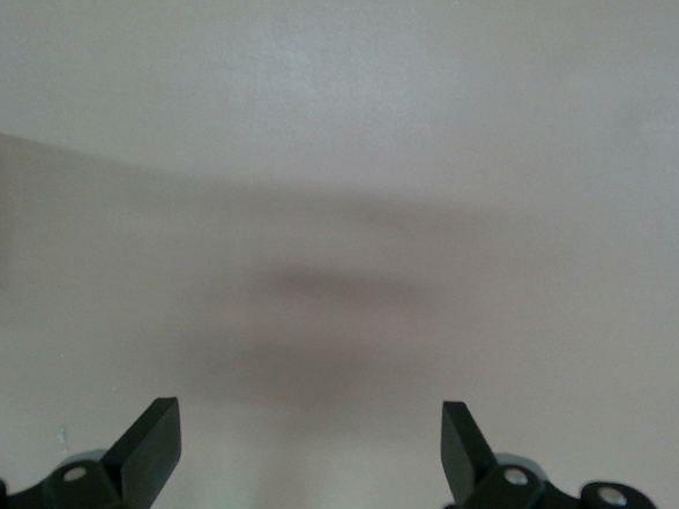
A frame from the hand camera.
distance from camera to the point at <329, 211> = 534 millimetres.
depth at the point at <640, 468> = 645 millimetres.
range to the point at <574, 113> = 507 millimetres.
